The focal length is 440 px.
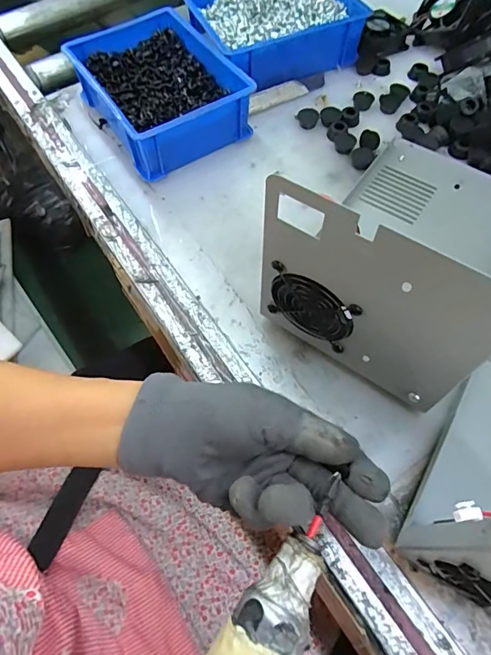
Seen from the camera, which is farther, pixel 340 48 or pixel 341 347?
pixel 340 48

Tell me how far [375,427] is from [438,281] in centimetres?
16.1

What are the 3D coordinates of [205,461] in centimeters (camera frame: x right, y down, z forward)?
(-2.4, 7.9, 26.5)

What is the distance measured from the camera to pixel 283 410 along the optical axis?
27.0cm

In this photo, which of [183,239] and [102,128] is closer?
[183,239]

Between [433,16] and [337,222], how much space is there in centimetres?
49.2

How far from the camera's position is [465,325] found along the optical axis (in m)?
0.247

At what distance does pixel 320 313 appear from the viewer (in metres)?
0.327

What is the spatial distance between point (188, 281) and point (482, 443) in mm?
277

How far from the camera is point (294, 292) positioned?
32.4 centimetres

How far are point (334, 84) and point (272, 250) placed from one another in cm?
36.6

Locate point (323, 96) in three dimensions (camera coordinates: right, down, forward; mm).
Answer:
(96, -285, 537)

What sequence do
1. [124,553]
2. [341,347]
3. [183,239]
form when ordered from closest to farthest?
[341,347]
[124,553]
[183,239]

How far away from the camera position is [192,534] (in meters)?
0.419

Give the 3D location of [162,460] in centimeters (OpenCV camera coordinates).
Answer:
(-5.0, 7.8, 26.6)

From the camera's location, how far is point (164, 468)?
0.266 m

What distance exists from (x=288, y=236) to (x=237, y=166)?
241mm

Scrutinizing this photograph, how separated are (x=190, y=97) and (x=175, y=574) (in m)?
0.491

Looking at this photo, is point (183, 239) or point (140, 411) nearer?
point (140, 411)

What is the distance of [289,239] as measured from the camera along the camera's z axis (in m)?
0.285

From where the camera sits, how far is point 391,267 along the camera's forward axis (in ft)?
0.804

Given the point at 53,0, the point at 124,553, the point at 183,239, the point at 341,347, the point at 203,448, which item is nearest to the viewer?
the point at 203,448

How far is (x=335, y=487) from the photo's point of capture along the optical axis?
25.6 cm
